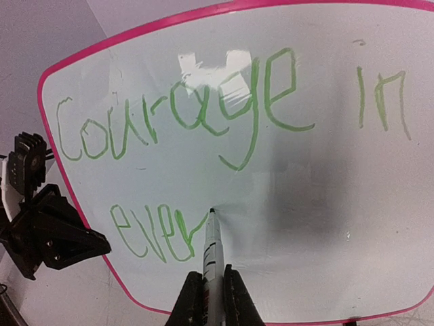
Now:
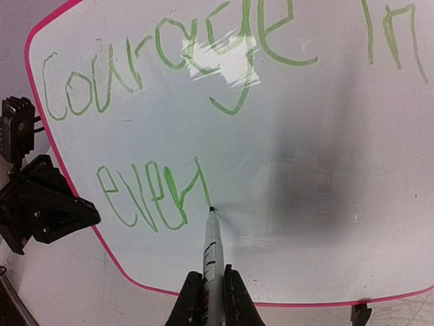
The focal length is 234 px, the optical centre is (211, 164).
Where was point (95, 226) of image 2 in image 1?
[105, 255]
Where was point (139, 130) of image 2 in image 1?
[153, 178]
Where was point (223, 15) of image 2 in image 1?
[233, 83]
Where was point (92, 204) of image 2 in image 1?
[104, 236]
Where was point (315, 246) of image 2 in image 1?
[308, 274]
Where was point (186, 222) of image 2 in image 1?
[193, 255]
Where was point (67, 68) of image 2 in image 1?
[82, 115]
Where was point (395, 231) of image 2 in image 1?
[379, 260]
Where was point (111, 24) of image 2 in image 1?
[127, 80]
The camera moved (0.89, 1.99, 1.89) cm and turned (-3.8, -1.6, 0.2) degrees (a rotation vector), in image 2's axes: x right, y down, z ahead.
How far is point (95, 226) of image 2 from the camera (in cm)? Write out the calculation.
In image 1: (105, 255)
Lens distortion: too large to triangulate
Depth by eye ~ 20.4 cm
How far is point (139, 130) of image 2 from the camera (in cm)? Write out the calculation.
In image 1: (153, 178)
Lens distortion: small
Without the rotation = (153, 178) rotated by (3.8, 1.6, -0.2) degrees = (160, 163)
Shift in y = 163 - 130 = 33 px
Pixels from centre = 163 - 164 = -1 px
Depth = (focal length * move down - pixels from centre * move ahead) / shift = (234 * 1.99 - (-1) * 1.89) / 33 = (465.66 - (-1.89)) / 33 = 467.55 / 33 = 14.2 cm
